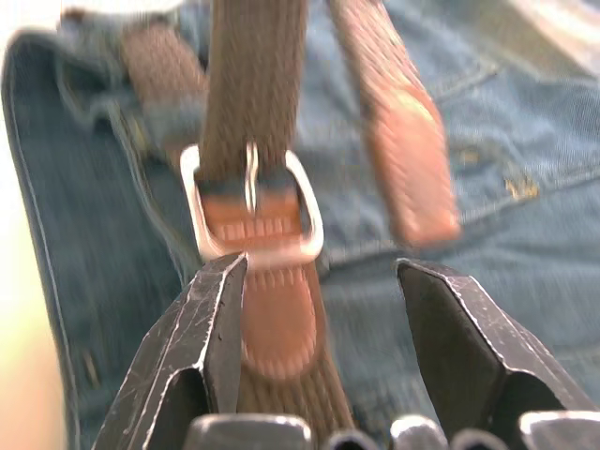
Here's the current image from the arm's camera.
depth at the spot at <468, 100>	0.226m
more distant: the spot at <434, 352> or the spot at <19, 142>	the spot at <19, 142>
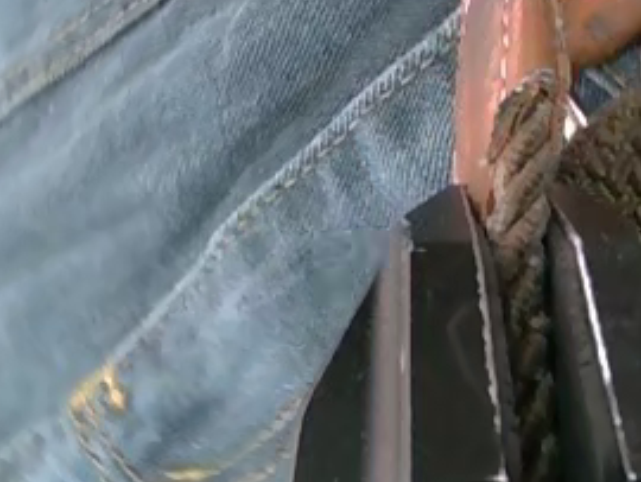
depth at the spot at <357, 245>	0.155m
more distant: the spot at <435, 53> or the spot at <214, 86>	the spot at <214, 86>
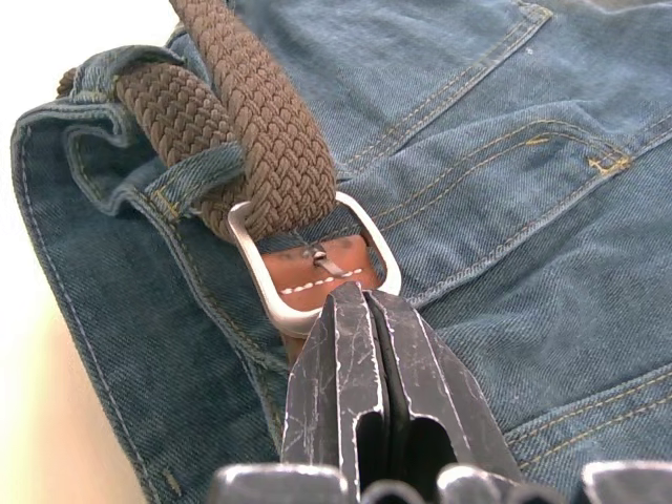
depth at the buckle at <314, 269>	0.116m
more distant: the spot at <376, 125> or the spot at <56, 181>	the spot at <376, 125>
